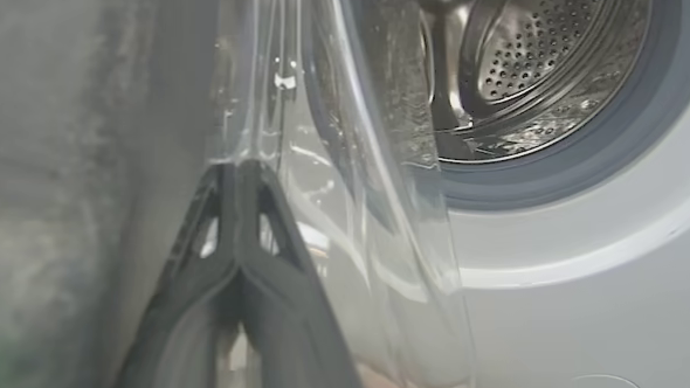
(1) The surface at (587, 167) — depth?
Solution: 57.2 cm.
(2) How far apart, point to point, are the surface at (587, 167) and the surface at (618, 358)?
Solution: 22.7 cm.
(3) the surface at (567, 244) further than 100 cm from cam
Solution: No.
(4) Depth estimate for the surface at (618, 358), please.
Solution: 66.4 cm.
